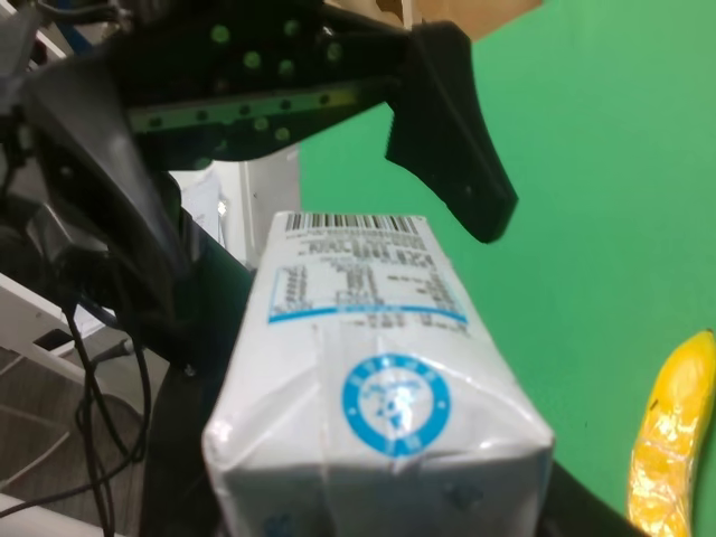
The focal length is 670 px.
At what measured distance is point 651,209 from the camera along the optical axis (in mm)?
441

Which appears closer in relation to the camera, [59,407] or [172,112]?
[172,112]

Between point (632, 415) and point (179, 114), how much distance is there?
11.80 inches

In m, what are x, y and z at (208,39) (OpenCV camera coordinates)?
(-0.040, -0.064, 0.187)

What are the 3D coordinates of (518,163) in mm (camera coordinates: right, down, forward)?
(124, -83, 516)

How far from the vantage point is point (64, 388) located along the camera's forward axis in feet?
5.971

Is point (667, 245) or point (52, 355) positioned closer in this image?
point (667, 245)

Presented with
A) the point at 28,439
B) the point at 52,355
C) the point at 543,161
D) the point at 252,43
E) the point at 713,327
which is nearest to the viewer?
the point at 252,43

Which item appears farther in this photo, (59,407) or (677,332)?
(59,407)

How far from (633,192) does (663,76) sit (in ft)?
0.325

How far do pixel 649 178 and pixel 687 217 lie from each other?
0.042 meters

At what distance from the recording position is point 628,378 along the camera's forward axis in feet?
1.273

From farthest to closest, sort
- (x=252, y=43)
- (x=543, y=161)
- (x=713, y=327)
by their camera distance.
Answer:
(x=543, y=161)
(x=713, y=327)
(x=252, y=43)

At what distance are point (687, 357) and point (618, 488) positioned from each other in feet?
0.259

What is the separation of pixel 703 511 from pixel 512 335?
0.149 meters

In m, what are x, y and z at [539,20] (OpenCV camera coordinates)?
(0.160, -0.220, 0.592)

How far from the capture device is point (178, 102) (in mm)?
195

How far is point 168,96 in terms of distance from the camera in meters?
0.193

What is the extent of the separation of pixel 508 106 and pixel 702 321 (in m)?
0.246

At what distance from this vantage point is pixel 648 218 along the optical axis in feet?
1.439

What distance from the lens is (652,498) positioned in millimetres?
314

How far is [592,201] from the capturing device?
465 mm

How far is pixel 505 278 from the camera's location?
1.524 ft
